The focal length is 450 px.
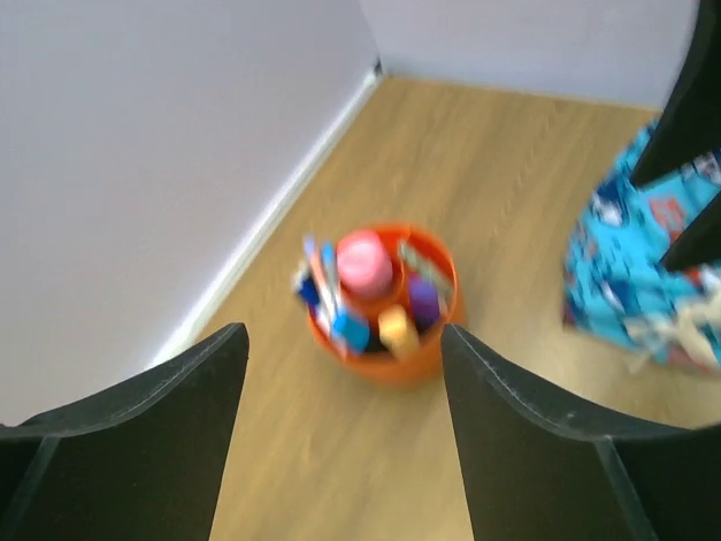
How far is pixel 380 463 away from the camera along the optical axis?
0.441 m

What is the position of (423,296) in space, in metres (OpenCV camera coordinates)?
(0.052, 0.021, 0.372)

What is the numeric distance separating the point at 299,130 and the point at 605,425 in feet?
2.221

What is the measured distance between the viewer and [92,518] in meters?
0.067

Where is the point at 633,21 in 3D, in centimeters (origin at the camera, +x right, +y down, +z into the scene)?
(32.0, -29.2, 52.5)

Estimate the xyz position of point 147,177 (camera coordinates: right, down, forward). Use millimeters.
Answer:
(-247, -107, 522)

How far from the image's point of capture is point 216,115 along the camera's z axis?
56.9 cm

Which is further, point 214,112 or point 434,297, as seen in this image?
point 214,112

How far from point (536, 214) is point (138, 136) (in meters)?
0.461

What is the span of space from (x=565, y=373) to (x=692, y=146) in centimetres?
25.1

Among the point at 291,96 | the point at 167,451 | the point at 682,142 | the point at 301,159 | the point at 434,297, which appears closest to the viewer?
the point at 167,451

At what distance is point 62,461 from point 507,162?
1.942 feet

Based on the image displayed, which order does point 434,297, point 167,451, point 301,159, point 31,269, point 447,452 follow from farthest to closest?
point 301,159 → point 31,269 → point 447,452 → point 434,297 → point 167,451

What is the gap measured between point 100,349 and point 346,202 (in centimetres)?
36.5

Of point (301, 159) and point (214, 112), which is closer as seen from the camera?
point (214, 112)

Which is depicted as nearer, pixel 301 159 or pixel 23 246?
pixel 23 246

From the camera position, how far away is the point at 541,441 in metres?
0.067

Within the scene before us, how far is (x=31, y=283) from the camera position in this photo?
1.501 ft

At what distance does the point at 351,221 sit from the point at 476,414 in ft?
1.713

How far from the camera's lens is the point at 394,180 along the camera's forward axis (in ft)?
2.064

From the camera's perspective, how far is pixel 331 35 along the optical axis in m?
0.682

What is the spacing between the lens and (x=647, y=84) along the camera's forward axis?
572 mm

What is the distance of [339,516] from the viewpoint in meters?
0.428
